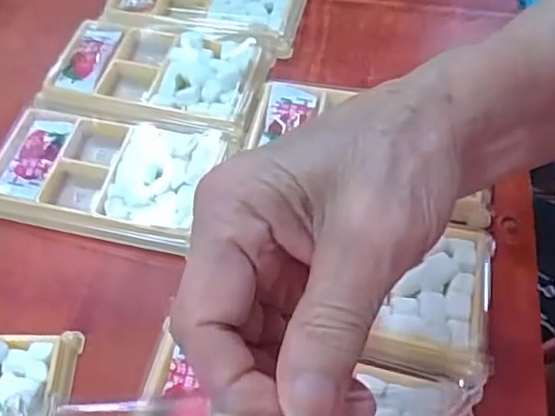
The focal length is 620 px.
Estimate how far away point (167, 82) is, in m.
0.384
